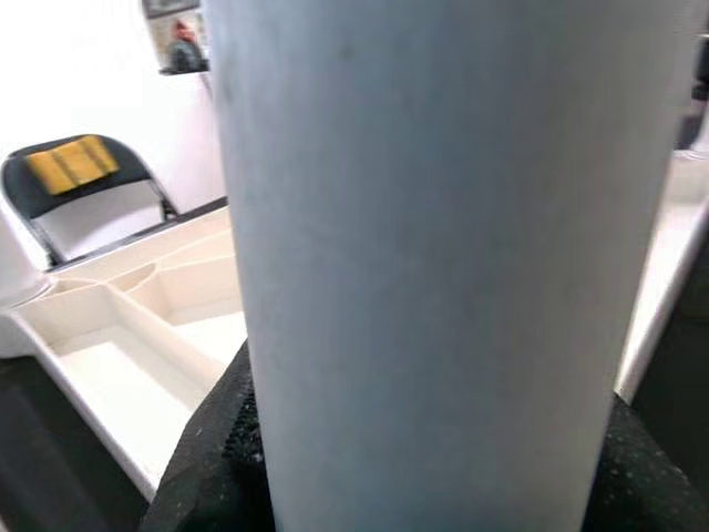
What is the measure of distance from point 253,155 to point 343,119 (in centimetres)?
1.2

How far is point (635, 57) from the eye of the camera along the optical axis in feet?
0.138

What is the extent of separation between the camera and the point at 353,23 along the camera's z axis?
0.039 meters

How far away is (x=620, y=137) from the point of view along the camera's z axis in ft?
0.146

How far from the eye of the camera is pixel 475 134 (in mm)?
41

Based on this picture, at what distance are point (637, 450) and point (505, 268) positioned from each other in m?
0.038

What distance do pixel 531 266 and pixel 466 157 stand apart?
1.4 cm

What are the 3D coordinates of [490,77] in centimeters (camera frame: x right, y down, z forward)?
(1.2, -1.6, 4.0)

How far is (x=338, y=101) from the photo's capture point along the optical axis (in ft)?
0.135

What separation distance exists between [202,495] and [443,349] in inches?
1.35

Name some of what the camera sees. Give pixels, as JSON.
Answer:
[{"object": "folding chair", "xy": [83, 188]}]

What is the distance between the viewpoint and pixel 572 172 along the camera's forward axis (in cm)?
4.4

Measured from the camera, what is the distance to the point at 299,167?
4.5 centimetres

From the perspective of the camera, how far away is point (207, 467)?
0.186 feet

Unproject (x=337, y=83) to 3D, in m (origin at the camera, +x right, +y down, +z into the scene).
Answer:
(-0.002, -0.016, 0.041)
